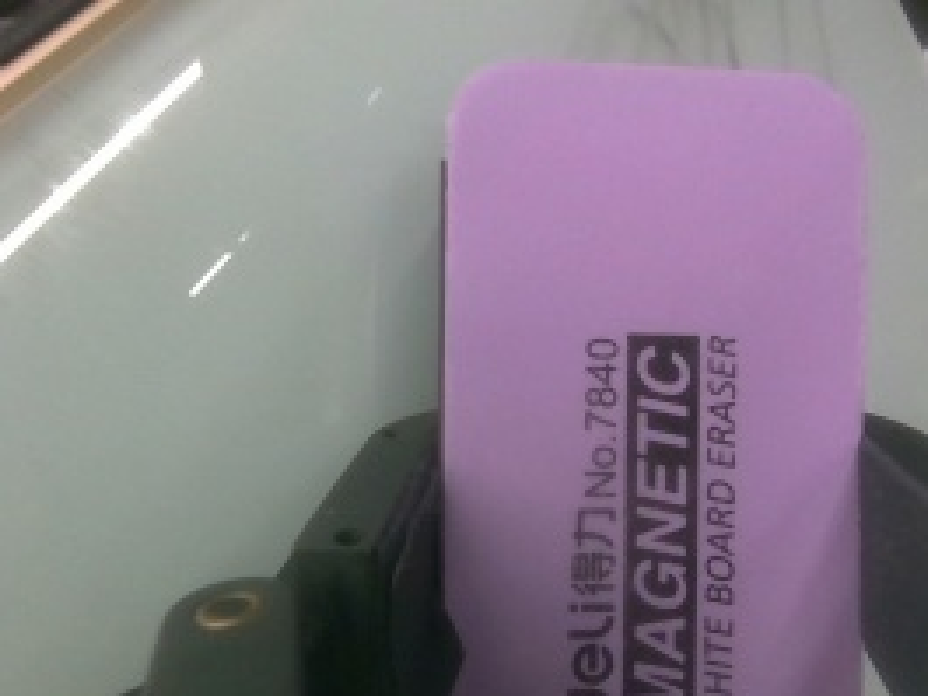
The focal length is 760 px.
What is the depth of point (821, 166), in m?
0.087
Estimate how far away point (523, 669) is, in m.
0.082
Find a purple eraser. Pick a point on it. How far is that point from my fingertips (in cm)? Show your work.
Where the fingertips would meet: pixel (632, 470), depth ≈ 11.4 cm
Purple eraser: pixel (656, 264), depth ≈ 8.5 cm
Forward = object depth - fingertip depth = 8.5 - 11.4 = -2.9 cm
Right of the fingertips ≈ 0.0 cm
Down from the fingertips ≈ -2.5 cm
Distance = √(forward² + right² + down²) = √((-2.9)² + 0.0² + (-2.5)²) = 3.8 cm
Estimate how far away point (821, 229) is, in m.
0.087
